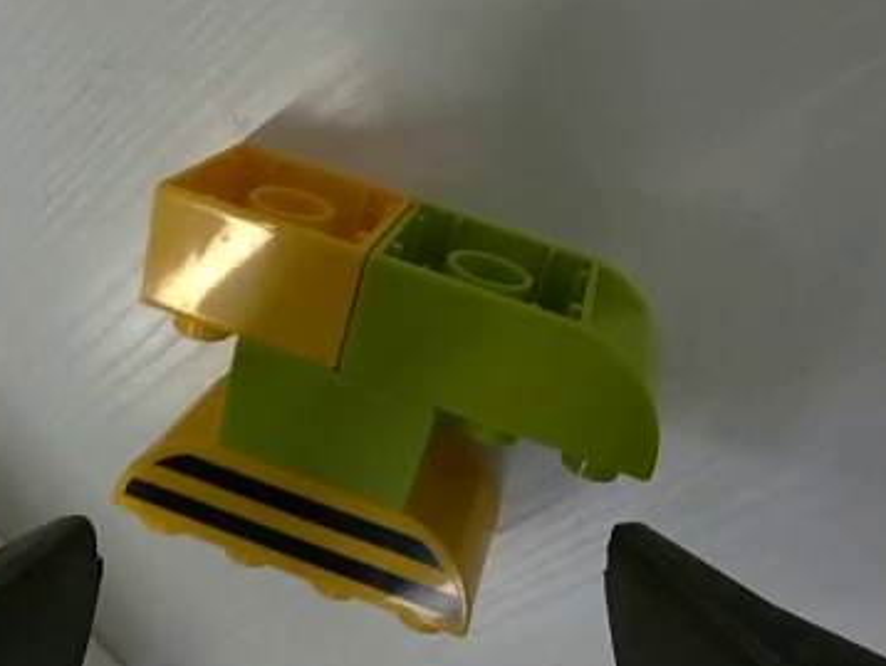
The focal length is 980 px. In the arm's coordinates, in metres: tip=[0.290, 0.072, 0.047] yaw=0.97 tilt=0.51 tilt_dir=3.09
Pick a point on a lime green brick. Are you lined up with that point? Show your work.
Lime green brick: pixel (305, 419)
Going straight down, the gripper lands at: (356, 528)
Gap right in the picture ~ -0.007 m
Gap up in the picture ~ 0.018 m
Picture right, in the arm's axes = (cos(yaw), sin(yaw)) = (cos(0.97), sin(0.97)) = (0.565, 0.825)
Picture up, in the arm's axes = (-sin(yaw), cos(yaw)) = (-0.825, 0.565)
Move = gap right * picture right + gap up * picture up = -0.007 * (0.565, 0.825) + 0.018 * (-0.825, 0.565) = (-0.019, 0.004) m
Goal = tip + move = (0.290, 0.072) + (-0.019, 0.004) = (0.271, 0.076) m
Distance to move = sqrt((-0.019)**2 + 0.004**2) = 0.019 m
Lined up (within 0.02 m)? 0.019 < 0.02, so yes
